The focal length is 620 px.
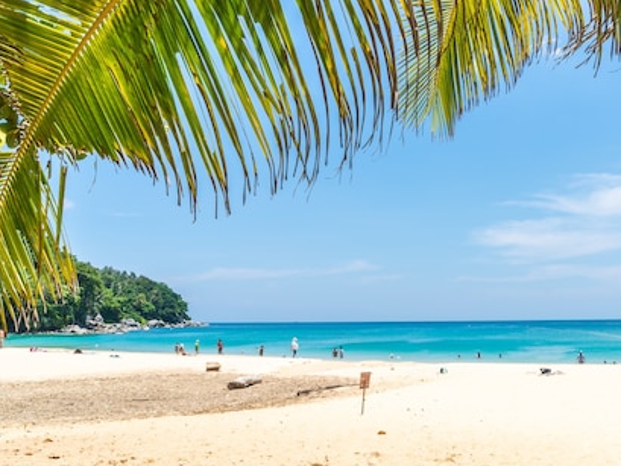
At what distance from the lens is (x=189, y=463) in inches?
286

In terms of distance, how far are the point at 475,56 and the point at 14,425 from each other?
1147cm

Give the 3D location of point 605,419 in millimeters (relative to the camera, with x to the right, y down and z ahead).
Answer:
(4808, 3051, 9886)

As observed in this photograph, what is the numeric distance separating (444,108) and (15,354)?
35.4 m

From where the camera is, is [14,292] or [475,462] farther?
[475,462]

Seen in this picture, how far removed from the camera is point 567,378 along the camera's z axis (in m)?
16.9

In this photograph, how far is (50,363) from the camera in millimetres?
28269

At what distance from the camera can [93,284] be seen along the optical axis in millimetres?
78825

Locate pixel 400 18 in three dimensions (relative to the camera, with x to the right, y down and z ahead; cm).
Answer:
(21, -50, 141)

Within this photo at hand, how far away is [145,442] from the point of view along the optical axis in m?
8.79

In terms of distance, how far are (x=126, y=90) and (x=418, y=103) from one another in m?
1.48

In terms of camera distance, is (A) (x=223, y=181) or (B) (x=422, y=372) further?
(B) (x=422, y=372)

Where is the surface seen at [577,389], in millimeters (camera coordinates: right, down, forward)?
(6169, 3612, 14013)

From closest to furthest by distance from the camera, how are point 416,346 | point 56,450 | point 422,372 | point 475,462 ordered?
point 475,462 → point 56,450 → point 422,372 → point 416,346

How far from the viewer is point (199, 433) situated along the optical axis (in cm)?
942

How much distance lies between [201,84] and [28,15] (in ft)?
1.65

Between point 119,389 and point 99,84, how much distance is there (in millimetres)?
17432

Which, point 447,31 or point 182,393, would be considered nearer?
point 447,31

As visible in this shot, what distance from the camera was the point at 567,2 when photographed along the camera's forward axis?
2.19 metres

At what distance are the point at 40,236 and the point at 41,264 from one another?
150 millimetres

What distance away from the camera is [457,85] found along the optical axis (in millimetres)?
2584

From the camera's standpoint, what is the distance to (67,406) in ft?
47.8

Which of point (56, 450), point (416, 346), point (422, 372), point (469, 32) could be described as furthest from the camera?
point (416, 346)
